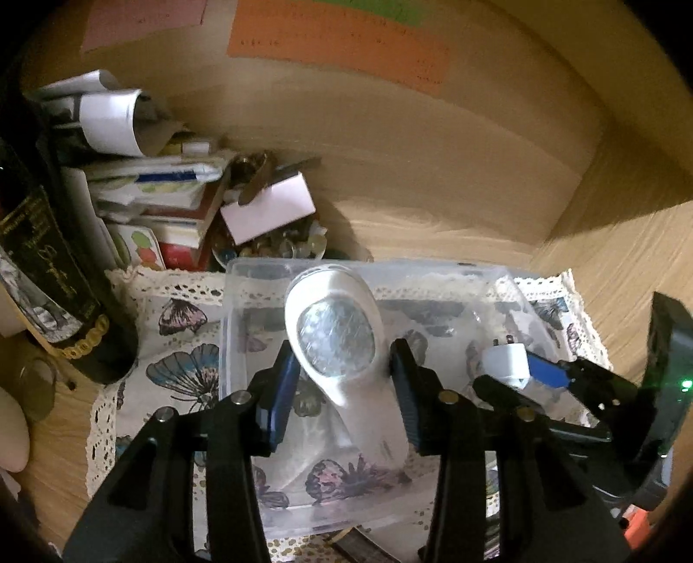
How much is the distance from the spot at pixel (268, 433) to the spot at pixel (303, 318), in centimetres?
Around 4.6cm
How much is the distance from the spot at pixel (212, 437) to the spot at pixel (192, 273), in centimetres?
Around 15.4cm
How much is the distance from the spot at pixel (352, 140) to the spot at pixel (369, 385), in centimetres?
Around 22.7cm
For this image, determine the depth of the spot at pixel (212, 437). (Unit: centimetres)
Around 5.3cm
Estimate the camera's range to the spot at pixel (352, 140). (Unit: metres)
Around 0.237m
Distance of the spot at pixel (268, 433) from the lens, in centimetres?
Around 6.4cm
